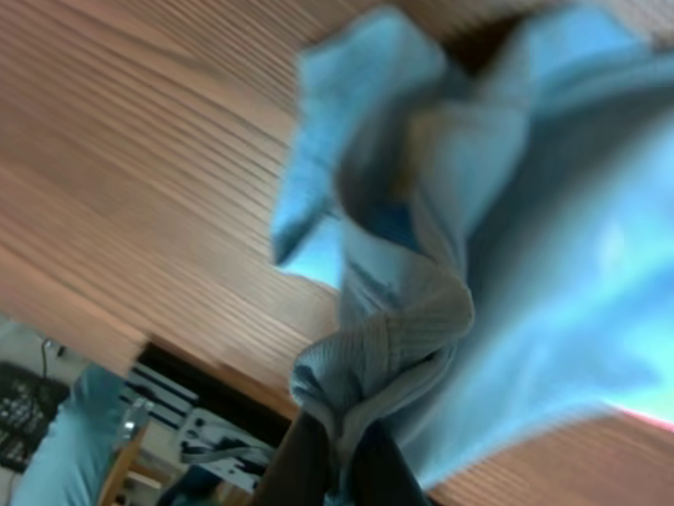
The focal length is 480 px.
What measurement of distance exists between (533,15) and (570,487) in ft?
0.986

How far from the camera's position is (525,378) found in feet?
0.837

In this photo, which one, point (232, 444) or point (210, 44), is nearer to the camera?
point (210, 44)

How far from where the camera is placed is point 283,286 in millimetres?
286

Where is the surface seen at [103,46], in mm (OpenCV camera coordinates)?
(-112, -100, 232)

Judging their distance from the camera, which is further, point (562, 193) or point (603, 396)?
point (603, 396)

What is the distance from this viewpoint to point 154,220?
0.282 meters

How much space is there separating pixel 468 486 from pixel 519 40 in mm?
302

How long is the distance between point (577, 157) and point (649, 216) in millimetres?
41

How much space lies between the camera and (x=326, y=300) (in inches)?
11.17

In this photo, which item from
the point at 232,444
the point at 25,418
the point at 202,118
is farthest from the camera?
the point at 25,418

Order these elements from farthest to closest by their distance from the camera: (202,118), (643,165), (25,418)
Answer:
(25,418)
(202,118)
(643,165)

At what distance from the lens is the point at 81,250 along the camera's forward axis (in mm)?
310

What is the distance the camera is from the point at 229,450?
1.130 ft

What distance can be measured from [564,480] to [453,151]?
25.5 centimetres

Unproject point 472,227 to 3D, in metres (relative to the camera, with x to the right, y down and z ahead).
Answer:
(0.061, -0.011, 0.216)

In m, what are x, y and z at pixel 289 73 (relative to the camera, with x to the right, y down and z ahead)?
(-0.021, -0.081, 0.217)

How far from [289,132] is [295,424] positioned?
17.4cm

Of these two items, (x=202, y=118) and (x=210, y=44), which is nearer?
(x=210, y=44)

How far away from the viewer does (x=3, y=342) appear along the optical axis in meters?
1.504

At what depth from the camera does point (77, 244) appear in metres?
0.308

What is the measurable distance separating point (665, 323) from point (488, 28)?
162 mm

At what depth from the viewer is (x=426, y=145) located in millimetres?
199
